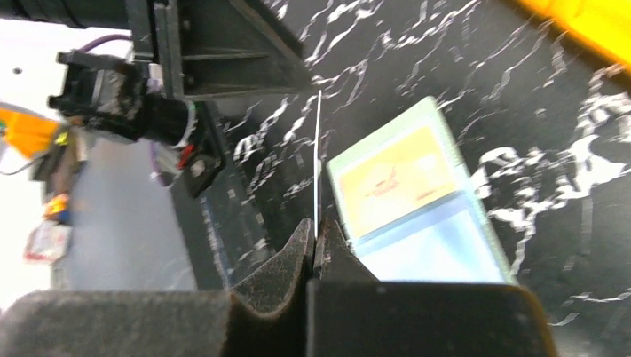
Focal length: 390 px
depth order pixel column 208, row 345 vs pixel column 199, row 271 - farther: pixel column 199, row 271
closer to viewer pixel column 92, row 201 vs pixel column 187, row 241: pixel column 187, row 241
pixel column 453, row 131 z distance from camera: 0.262 m
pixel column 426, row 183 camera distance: 0.266 m
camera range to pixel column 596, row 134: 0.203 m
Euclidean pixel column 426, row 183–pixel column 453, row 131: 0.040 m
